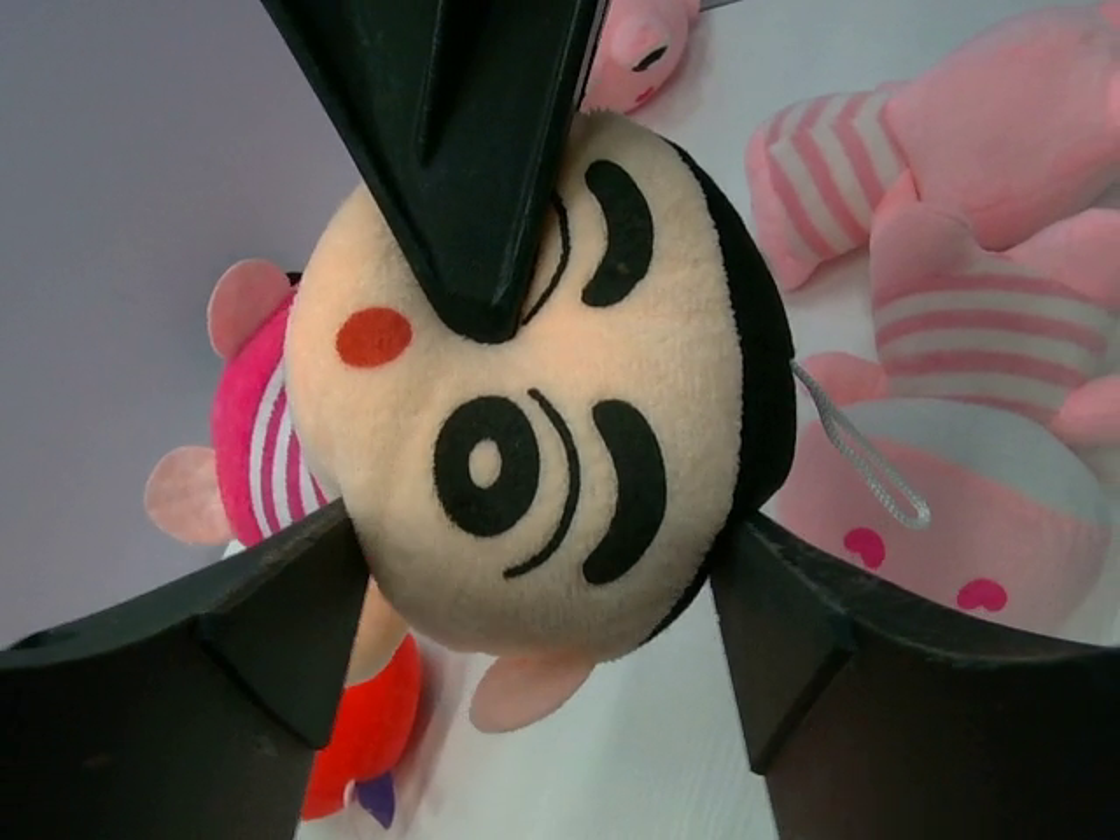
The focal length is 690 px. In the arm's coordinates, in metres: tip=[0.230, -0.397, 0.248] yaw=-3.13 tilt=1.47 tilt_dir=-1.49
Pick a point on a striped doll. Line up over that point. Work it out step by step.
Striped doll: pixel (247, 482)
Spot straight below the gripper: (538, 504)
Gap right in the picture ≈ -0.075 m
Gap up in the picture ≈ 0.017 m
Picture right, in the arm's axes = (cos(yaw), sin(yaw)) = (cos(-3.13), sin(-3.13)) = (-1.000, -0.012)
Picture up, in the arm's axes = (-sin(yaw), cos(yaw)) = (0.012, -1.000)
Move = gap right × picture right + gap up × picture up = -0.075 × (-1.000, -0.012) + 0.017 × (0.012, -1.000) = (0.075, -0.016) m
Goal = tip + move = (0.230, -0.397) + (0.075, -0.016) = (0.305, -0.413) m
Length of the move = √(0.075² + (-0.016)²) = 0.077 m
Already lined up (within 0.02 m)? 0.077 ≥ 0.02, so no
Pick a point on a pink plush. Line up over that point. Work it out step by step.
Pink plush: pixel (1005, 135)
Spot straight below the gripper: (538, 504)
Gap right in the picture ≈ 0.134 m
Gap up in the picture ≈ 0.190 m
Picture right, in the arm's axes = (cos(yaw), sin(yaw)) = (cos(-3.13), sin(-3.13)) = (-1.000, -0.012)
Picture up, in the arm's axes = (-sin(yaw), cos(yaw)) = (0.012, -1.000)
Move = gap right × picture right + gap up × picture up = 0.134 × (-1.000, -0.012) + 0.190 × (0.012, -1.000) = (-0.132, -0.192) m
Goal = tip + move = (0.230, -0.397) + (-0.132, -0.192) = (0.098, -0.589) m
Length of the move = √((-0.132)² + (-0.192)²) = 0.233 m
Already lined up (within 0.02 m)? 0.233 ≥ 0.02, so no
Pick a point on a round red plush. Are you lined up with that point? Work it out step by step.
Round red plush: pixel (375, 718)
Spot straight below the gripper: (538, 504)
Gap right in the picture ≈ -0.244 m
Gap up in the picture ≈ 0.002 m
Picture right, in the arm's axes = (cos(yaw), sin(yaw)) = (cos(-3.13), sin(-3.13)) = (-1.000, -0.012)
Picture up, in the arm's axes = (-sin(yaw), cos(yaw)) = (0.012, -1.000)
Move = gap right × picture right + gap up × picture up = -0.244 × (-1.000, -0.012) + 0.002 × (0.012, -1.000) = (0.244, 0.001) m
Goal = tip + move = (0.230, -0.397) + (0.244, 0.001) = (0.474, -0.396) m
Length of the move = √(0.244² + 0.001²) = 0.244 m
Lined up (within 0.02 m)? 0.244 ≥ 0.02, so no
